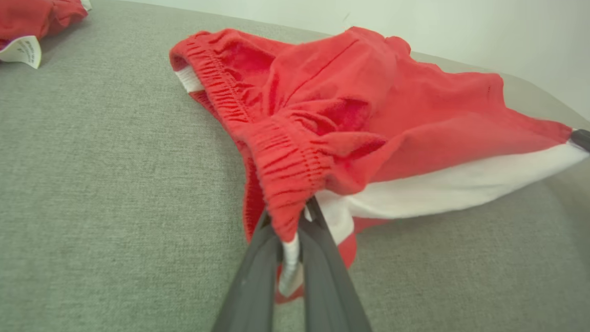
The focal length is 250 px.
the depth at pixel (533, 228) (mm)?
~194 millimeters
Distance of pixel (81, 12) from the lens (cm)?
~23.2 centimeters
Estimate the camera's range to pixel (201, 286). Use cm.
~11.4 centimeters
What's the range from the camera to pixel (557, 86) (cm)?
~80.0 centimeters
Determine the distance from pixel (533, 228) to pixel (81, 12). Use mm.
~455 millimeters
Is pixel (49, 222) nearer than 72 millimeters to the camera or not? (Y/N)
N
